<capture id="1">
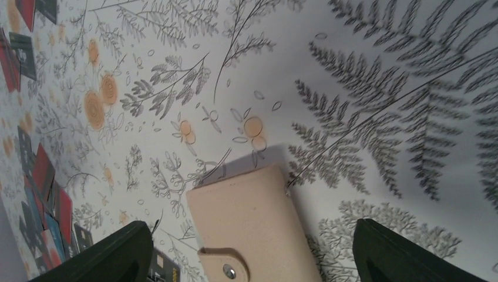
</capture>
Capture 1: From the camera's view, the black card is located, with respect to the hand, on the left.
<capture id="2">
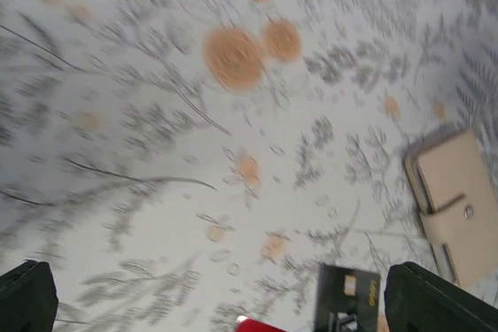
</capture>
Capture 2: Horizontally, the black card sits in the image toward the right.
